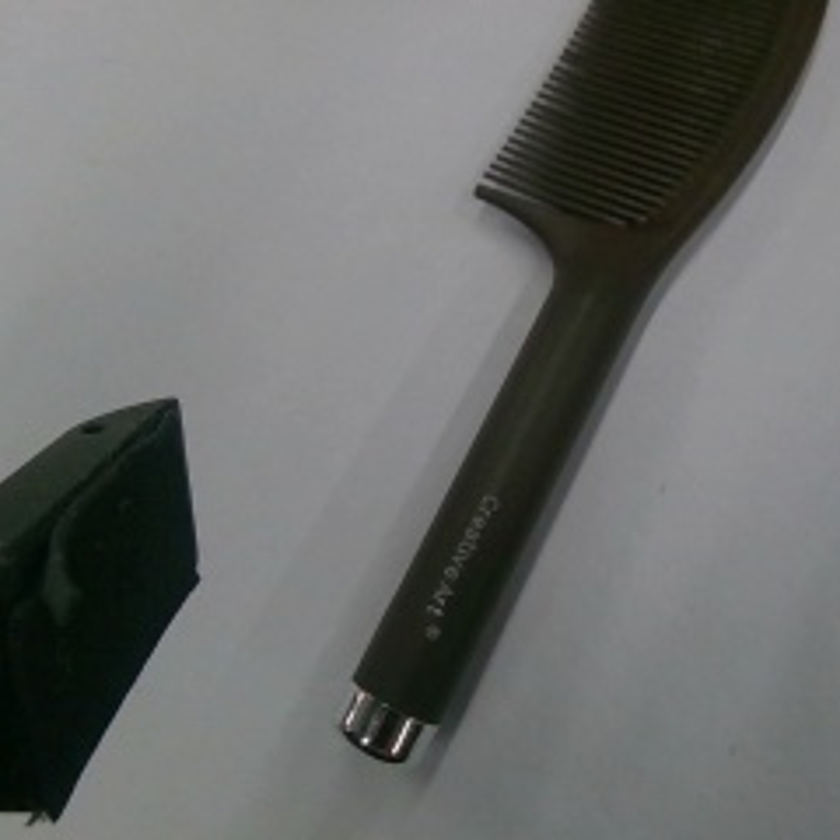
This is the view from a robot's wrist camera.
Which of these two is further from the camera: the dark handle, the dark comb at (638, 138)? Tell me briefly.
The dark comb is more distant.

How long is the dark handle physically? (Unit: inches) Tell me briefly.
Roughly 3.7 in at its longest.

Tell me how wide the dark handle is. (Unit: inches) Tell me briefly.
Around 0.7 in, I'd say.

